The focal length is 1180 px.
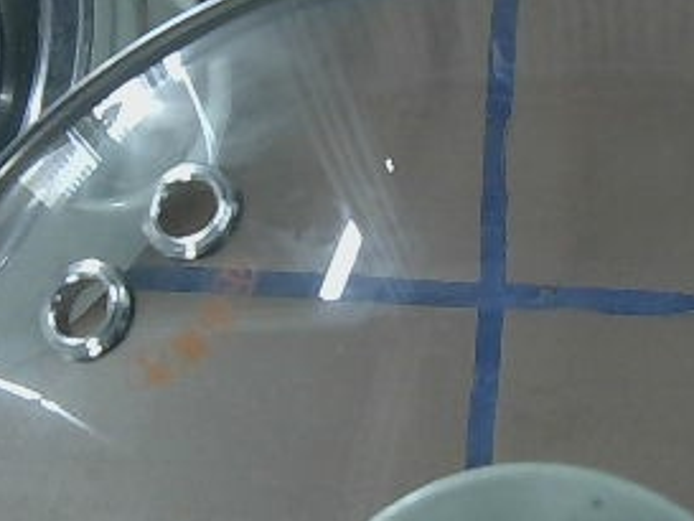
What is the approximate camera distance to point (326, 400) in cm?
37.0

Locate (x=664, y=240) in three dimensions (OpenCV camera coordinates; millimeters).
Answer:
(120, -8, 441)

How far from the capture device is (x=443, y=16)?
8.23 inches

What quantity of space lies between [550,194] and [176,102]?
25.5cm

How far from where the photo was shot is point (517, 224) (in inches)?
17.30

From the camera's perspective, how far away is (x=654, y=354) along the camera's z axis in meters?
0.443

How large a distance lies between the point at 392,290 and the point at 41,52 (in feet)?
0.501

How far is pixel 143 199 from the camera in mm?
216

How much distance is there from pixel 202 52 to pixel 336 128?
30 millimetres

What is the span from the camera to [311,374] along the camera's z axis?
366mm

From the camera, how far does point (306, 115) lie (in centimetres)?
21.9

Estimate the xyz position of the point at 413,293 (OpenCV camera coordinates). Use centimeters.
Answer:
(2.4, 1.2, 43.5)

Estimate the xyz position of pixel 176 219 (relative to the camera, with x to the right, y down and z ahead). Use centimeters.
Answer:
(-3.1, -0.7, 22.0)

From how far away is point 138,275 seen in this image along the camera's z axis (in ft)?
0.730

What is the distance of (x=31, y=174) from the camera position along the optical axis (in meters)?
0.206

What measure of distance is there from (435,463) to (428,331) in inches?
1.93
